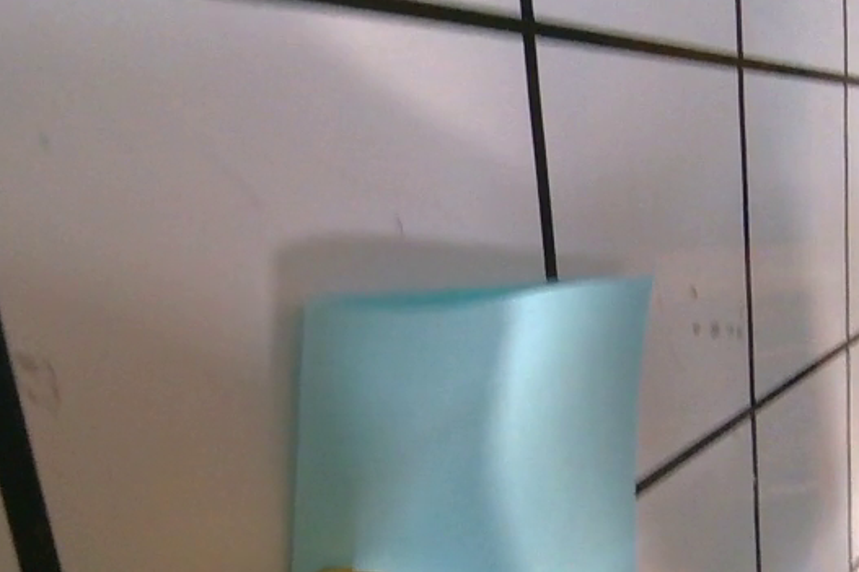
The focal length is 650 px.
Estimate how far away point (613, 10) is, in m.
0.14
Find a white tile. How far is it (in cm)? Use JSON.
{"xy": [641, 131], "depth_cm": 14.5}
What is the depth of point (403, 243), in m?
0.10
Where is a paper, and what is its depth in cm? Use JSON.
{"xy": [466, 422], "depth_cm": 10.8}
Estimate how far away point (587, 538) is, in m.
0.14
